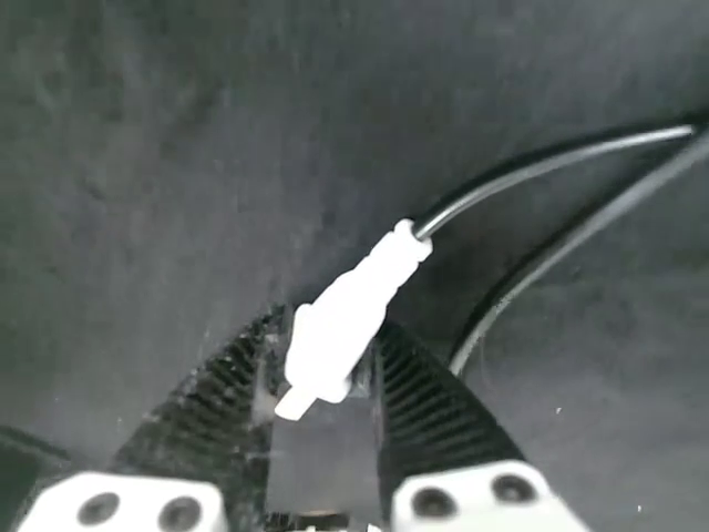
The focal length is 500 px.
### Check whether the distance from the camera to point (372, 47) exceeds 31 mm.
Yes.

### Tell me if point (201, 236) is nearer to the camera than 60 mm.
No.

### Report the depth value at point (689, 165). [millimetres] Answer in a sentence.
From the lens, point (689, 165) is about 86 mm away.

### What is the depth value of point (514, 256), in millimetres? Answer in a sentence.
The camera sees point (514, 256) at a depth of 104 mm.

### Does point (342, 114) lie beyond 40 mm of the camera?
Yes.

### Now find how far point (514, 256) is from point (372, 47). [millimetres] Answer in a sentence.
The actual distance between point (372, 47) and point (514, 256) is close to 52 mm.

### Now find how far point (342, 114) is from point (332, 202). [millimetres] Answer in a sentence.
The direct distance between point (332, 202) and point (342, 114) works out to 19 mm.

